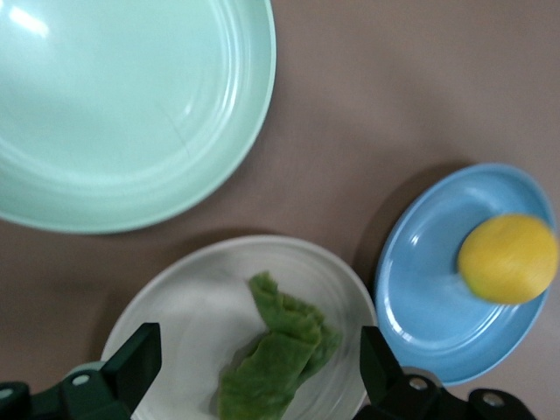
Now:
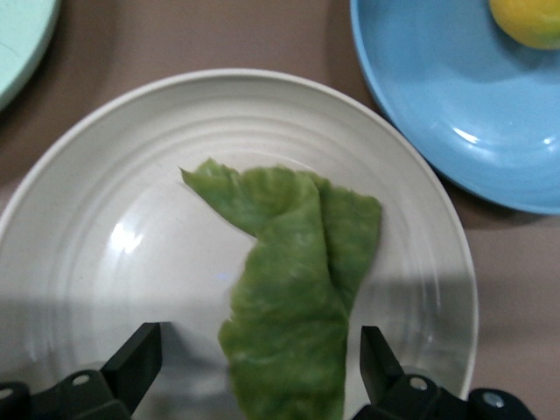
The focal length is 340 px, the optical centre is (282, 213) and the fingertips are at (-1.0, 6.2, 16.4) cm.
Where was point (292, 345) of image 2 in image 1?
[260, 398]
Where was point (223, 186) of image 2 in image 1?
[269, 300]
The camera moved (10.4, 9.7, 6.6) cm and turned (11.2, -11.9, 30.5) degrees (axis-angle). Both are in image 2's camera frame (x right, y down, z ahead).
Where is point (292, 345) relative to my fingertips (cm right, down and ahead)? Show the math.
Same point in image 1: (260, 398)
Lens distortion: small
With the camera's turn undone = (260, 398) rotated by (-11.2, 11.9, -30.5) degrees = (465, 465)
Parallax in x = 465 - 292 = 173 px
Pixels from centre = 465 - 282 = 183 px
Depth = (focal length * move right - pixels from centre * move ahead) / parallax = (340 * 10.4 - 183 * 6.6) / 173 = (3536 - 1207.8) / 173 = 2328.2 / 173 = 13.5 cm
Right of the camera = (x - centre x) * depth / focal length = (292 - 282) * 13.5 / 340 = 0.4 cm
Down from the camera = (y - centre y) * depth / focal length = (345 - 213) * 13.5 / 340 = 5.2 cm
Offset = (right, down, depth) - fingertips = (0.4, 5.2, 13.5) - (-1.0, 6.2, 16.4) = (1.4, -1.0, -2.9) cm
Would closing now pinch that exact spot? maybe
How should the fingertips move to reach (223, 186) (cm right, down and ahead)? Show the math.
Same point in image 1: (269, 300)
Lens distortion: small
With the camera's turn undone = (269, 300) rotated by (-11.2, 11.9, -30.5) degrees = (408, 350)
Parallax in x = 408 - 223 = 185 px
Pixels from centre = 408 - 282 = 126 px
Depth = (focal length * move right - pixels from centre * move ahead) / parallax = (340 * 10.4 - 126 * 6.6) / 185 = (3536 - 831.6) / 185 = 2704.4 / 185 = 14.6 cm
Right of the camera = (x - centre x) * depth / focal length = (223 - 282) * 14.6 / 340 = -2.5 cm
Down from the camera = (y - centre y) * depth / focal length = (186 - 213) * 14.6 / 340 = -1.2 cm
Offset = (right, down, depth) - fingertips = (-2.5, -1.2, 14.6) - (-1.0, 6.2, 16.4) = (-1.5, -7.4, -1.8) cm
Would closing now pinch that exact spot? no
